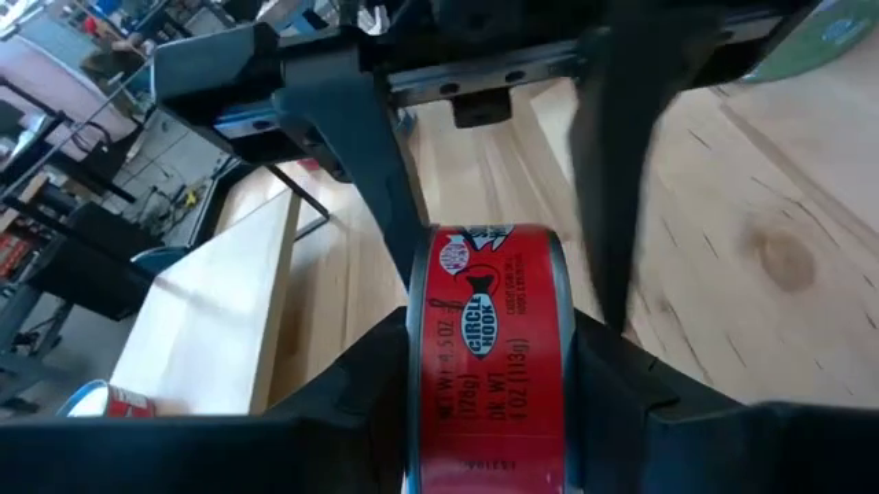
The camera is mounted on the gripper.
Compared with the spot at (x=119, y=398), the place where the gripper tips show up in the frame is higher.
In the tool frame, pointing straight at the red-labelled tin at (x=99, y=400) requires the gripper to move down.
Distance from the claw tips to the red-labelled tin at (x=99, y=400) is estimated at 30.7 cm.
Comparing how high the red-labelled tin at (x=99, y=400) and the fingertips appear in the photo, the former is lower.
